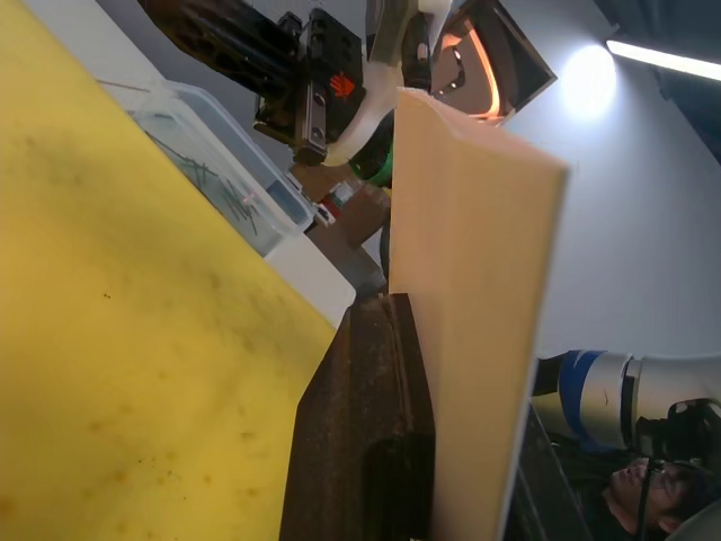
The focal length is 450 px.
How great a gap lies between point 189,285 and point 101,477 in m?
0.136

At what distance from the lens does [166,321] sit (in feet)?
0.809

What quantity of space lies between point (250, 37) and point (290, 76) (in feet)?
0.076

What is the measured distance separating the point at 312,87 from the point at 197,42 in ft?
0.169

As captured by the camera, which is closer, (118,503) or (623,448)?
(118,503)

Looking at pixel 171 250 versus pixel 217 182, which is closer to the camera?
pixel 171 250

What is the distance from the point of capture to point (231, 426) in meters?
0.237

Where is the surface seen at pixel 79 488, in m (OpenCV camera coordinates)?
(-0.102, 0.077, 0.158)

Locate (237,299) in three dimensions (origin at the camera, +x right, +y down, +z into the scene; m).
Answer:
(-0.090, 0.019, 0.319)

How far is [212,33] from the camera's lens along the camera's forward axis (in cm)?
18.6

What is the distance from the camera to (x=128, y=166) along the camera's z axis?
1.019 ft

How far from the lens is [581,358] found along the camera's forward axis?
1.049 feet

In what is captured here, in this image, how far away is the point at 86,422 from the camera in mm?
175

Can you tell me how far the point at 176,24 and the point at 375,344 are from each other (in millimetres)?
179

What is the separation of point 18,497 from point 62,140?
21.3 centimetres

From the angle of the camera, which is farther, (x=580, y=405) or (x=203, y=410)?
(x=580, y=405)

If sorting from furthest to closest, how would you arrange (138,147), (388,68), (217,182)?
(217,182), (138,147), (388,68)

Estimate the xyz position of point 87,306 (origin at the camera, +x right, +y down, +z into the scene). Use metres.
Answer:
(-0.131, 0.016, 0.210)

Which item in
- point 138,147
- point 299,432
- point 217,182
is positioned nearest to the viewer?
point 299,432

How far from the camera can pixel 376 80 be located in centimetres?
21.3

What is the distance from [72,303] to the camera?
0.204 meters

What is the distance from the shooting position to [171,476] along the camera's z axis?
0.627 feet

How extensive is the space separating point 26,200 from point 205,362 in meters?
0.122
